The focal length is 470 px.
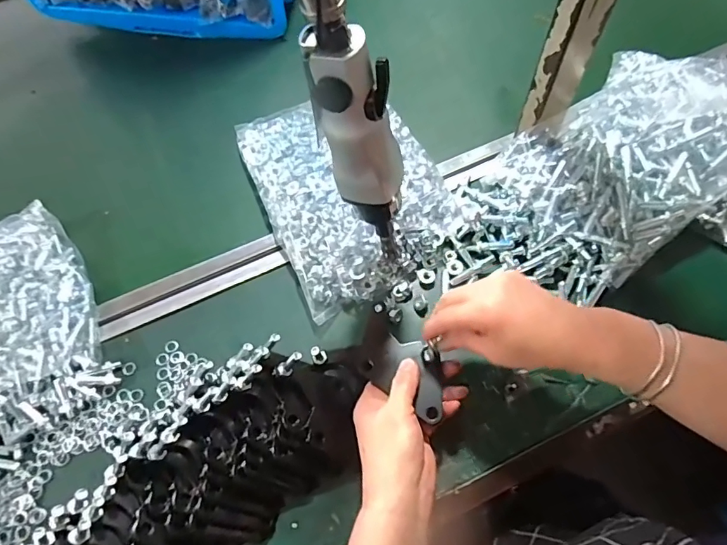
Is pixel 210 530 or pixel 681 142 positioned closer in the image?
pixel 210 530

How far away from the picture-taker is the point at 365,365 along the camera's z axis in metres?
0.42

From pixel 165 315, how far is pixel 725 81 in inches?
24.36

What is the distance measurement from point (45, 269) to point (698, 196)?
672mm

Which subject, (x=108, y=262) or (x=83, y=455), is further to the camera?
(x=108, y=262)

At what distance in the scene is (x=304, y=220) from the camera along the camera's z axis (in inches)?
18.95

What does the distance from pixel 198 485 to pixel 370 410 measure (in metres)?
0.15

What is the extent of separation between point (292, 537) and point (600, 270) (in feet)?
1.23

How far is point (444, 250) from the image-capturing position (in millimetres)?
496

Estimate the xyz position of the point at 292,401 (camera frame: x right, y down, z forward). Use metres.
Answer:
(-0.063, 0.114, 0.420)

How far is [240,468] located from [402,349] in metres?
0.17

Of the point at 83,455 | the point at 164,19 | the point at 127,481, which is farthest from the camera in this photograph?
the point at 164,19

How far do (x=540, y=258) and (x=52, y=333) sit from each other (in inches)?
19.20

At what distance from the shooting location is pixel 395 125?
0.55 m

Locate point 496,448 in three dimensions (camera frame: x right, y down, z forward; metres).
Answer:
(0.119, 0.157, 0.422)

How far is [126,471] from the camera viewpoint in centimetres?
39.5

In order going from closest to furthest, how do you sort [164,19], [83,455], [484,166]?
[83,455]
[484,166]
[164,19]

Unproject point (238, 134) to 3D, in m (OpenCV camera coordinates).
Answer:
(-0.155, -0.172, 0.576)

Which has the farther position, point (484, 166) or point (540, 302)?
point (484, 166)

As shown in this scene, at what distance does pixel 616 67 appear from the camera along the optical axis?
22.60 inches

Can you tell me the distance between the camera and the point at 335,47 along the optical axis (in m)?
0.26

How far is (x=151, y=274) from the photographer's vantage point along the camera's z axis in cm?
53.7

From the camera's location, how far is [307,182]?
50.4cm
